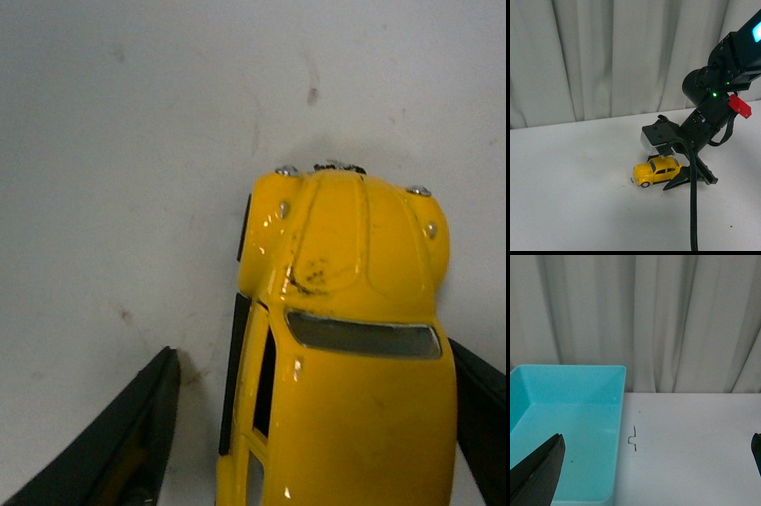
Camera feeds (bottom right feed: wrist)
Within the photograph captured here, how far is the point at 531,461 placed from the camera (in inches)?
3.10

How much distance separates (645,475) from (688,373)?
281 mm

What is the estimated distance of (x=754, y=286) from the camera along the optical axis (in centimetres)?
47.5

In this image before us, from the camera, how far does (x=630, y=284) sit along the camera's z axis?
469mm

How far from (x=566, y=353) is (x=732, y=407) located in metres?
0.41

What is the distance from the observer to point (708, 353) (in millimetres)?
540

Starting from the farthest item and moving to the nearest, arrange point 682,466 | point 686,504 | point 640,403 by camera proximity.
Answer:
point 640,403 > point 682,466 > point 686,504

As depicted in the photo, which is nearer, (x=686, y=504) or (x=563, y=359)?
(x=686, y=504)

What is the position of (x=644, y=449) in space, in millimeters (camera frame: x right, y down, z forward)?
(17, 131, 440)

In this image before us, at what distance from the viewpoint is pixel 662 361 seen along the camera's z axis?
1.846ft

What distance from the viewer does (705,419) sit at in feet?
1.72

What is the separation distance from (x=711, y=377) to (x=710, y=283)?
228mm

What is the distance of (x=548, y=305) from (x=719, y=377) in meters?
0.42

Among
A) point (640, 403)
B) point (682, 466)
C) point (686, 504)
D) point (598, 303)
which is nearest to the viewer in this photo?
point (686, 504)

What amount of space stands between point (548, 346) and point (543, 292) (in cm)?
11.3

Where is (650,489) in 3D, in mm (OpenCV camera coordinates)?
(24, 175, 369)

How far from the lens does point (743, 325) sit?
515mm

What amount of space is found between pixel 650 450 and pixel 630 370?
0.705 ft

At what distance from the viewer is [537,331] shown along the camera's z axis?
1.633ft

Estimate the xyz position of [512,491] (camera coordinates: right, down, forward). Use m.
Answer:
(-0.036, 0.032, 0.066)

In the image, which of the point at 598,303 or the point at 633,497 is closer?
the point at 633,497

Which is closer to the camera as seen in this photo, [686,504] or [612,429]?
[686,504]

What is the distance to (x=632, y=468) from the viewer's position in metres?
0.40
